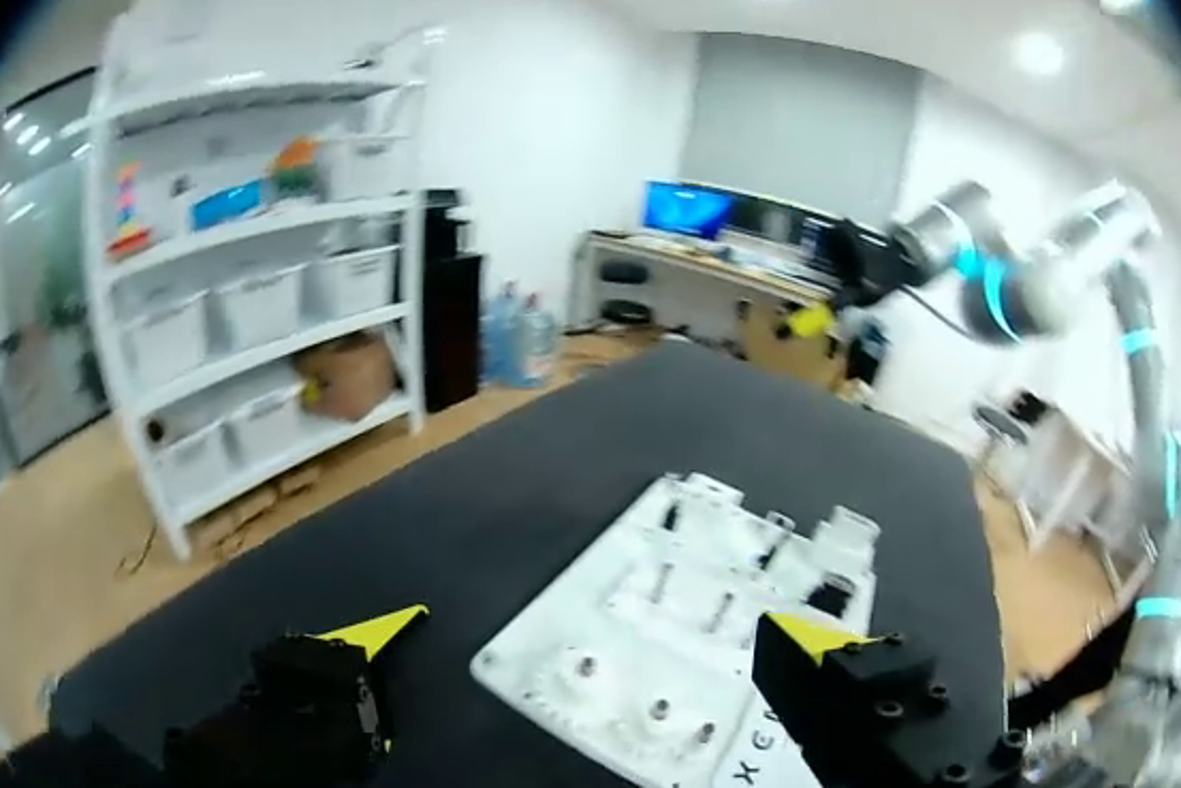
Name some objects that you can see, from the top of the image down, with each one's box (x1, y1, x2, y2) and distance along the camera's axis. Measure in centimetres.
- white storage bin: [333, 137, 408, 201], 111.1 cm
- blue computer monitor: [643, 182, 733, 239], 277.3 cm
- wooden desk: [572, 233, 835, 320], 237.5 cm
- white storage bin: [314, 248, 397, 318], 127.6 cm
- white storage bin: [218, 265, 305, 348], 102.0 cm
- water bottle: [481, 282, 517, 384], 204.2 cm
- water bottle: [517, 293, 557, 387], 207.5 cm
- cardboard box: [739, 303, 844, 389], 166.5 cm
- cardboard box: [295, 333, 395, 421], 141.9 cm
- white storage bin: [229, 382, 305, 463], 120.1 cm
- white metal shelf: [177, 393, 414, 525], 142.9 cm

